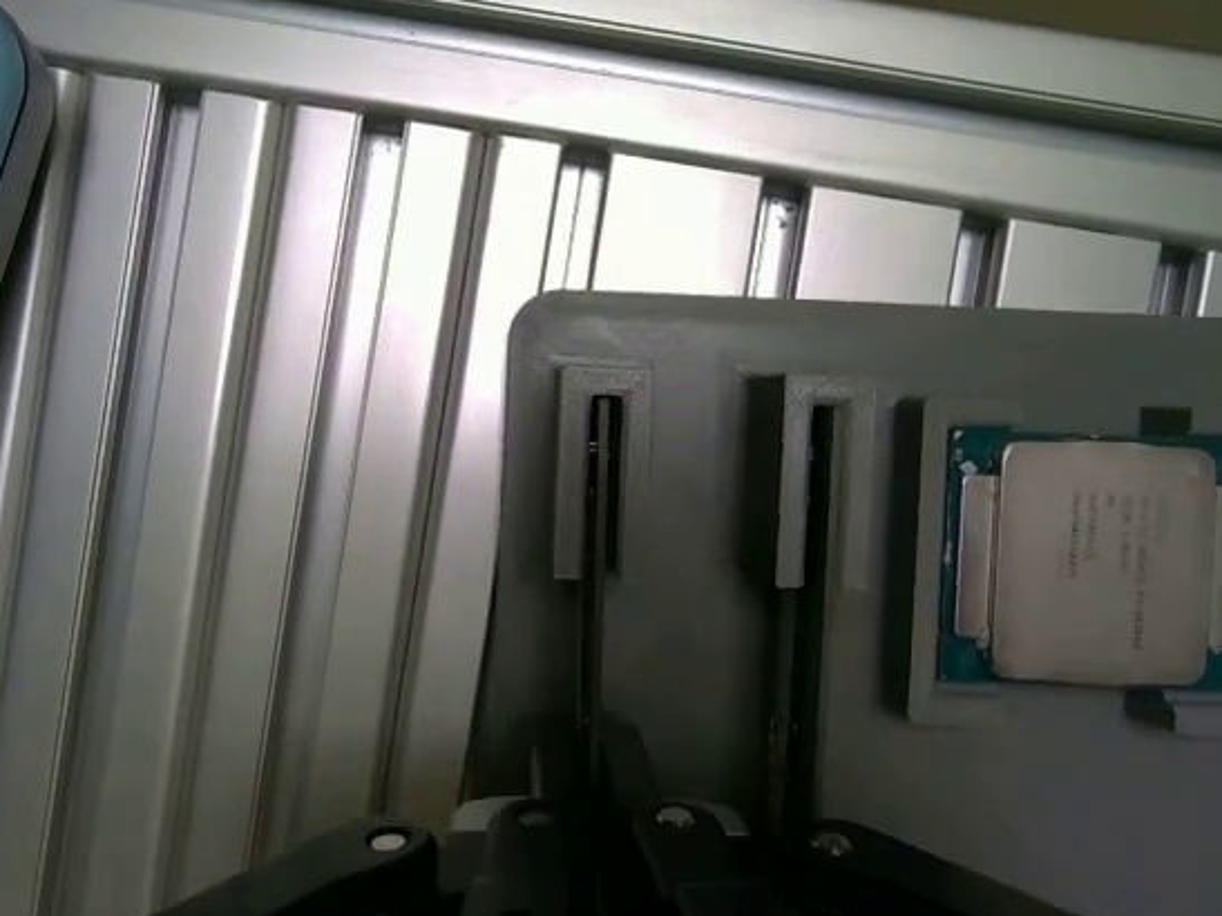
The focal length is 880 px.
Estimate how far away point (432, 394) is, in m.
0.17
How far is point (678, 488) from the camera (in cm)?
16.5
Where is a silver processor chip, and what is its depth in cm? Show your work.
Location: (1106, 523)
Endpoints: (1097, 685), (1110, 444)
Span in the image = √((1110 - 1097)² + (685 - 444)²) = 241 px
Real span ≈ 4.2 cm
Distance = focal length · real span / span in the image = 880 · 4.2 / 241 = 15.3 cm
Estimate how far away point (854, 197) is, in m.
0.17
